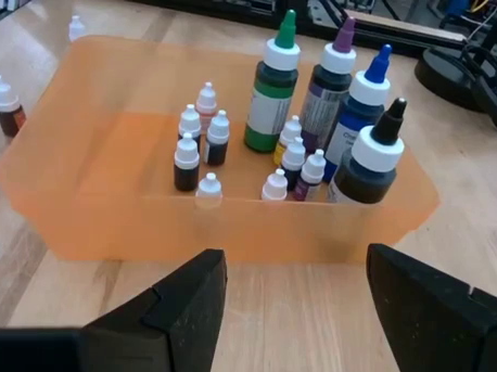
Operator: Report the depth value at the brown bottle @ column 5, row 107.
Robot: 266 millimetres
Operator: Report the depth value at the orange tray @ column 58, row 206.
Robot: 176 millimetres
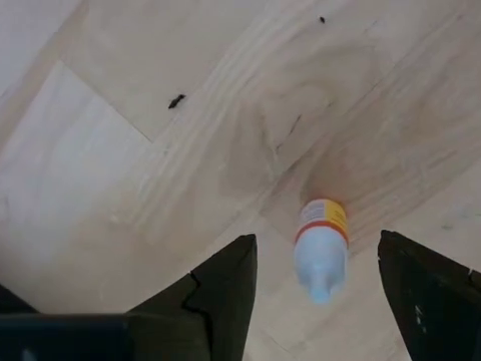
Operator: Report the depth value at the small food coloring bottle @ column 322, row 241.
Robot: 109 millimetres
